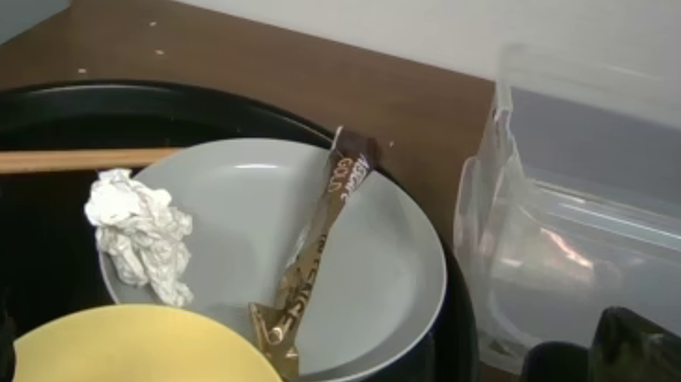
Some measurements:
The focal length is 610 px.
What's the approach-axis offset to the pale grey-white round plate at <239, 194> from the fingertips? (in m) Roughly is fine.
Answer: 0.26 m
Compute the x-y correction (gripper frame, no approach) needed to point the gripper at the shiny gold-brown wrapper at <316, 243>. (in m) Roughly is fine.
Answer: 0.01 m to the right, 0.13 m down
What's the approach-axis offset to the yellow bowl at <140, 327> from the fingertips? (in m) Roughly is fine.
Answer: 0.11 m
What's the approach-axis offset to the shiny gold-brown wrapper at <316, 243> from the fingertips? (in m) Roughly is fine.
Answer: 0.19 m
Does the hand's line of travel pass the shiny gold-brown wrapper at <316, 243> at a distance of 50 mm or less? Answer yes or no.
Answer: No
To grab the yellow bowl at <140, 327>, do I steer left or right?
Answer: Left
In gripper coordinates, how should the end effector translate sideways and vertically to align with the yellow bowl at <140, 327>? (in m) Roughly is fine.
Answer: 0.06 m to the left, 0.11 m down
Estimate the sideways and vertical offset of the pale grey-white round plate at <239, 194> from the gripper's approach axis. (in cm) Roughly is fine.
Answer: 4 cm to the left, 14 cm down
